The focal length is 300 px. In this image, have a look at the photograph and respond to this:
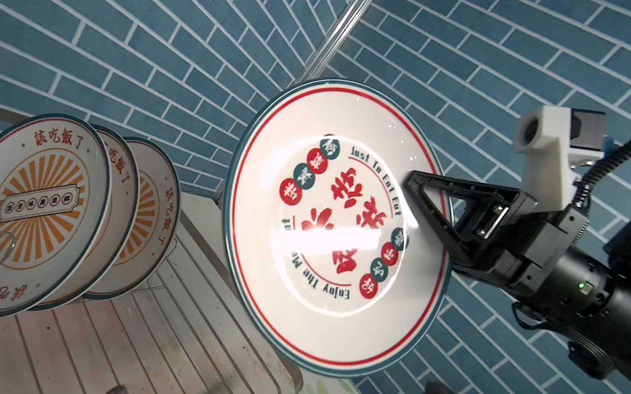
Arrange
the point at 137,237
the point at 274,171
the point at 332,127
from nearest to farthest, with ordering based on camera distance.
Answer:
1. the point at 274,171
2. the point at 332,127
3. the point at 137,237

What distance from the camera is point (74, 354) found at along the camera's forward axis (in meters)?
0.263

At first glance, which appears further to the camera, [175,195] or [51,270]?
[175,195]

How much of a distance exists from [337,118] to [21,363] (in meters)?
0.339

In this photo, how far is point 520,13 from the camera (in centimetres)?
70.1

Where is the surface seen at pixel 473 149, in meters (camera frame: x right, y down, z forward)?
(0.326, -0.088, 0.691)

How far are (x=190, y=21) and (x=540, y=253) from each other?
58.4 centimetres

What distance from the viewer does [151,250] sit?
30.7cm

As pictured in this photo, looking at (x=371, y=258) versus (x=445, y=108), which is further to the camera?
(x=445, y=108)

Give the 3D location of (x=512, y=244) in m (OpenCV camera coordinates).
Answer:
(0.136, 0.033, 0.228)

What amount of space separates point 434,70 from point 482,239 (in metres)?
0.604

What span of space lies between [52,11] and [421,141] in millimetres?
498

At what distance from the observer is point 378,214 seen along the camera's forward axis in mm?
240

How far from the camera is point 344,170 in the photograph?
22.4 cm

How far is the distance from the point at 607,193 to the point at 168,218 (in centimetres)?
73.8

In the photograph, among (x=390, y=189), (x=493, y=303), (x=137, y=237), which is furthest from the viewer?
(x=493, y=303)

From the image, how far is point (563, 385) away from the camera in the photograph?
0.580 meters

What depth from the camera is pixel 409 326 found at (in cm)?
22.9

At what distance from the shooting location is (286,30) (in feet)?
2.315

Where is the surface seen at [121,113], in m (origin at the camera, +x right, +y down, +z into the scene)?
(-0.366, -0.145, 0.527)

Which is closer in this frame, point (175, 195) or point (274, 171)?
point (274, 171)

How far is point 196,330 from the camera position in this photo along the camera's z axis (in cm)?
40.8
